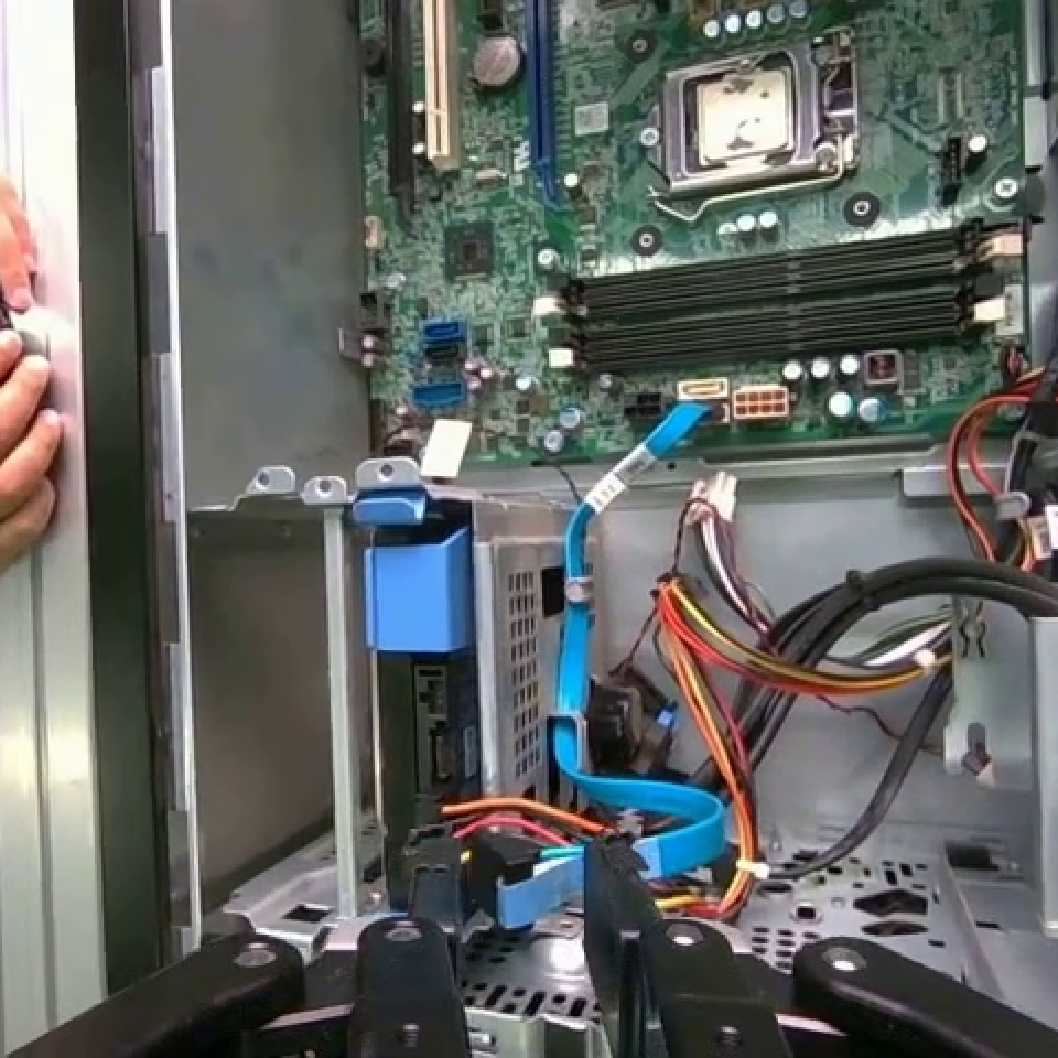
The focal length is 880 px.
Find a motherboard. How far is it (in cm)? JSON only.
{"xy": [748, 208], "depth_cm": 32.3}
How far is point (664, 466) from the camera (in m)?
0.345
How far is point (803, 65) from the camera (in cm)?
31.1
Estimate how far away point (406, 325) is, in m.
0.374
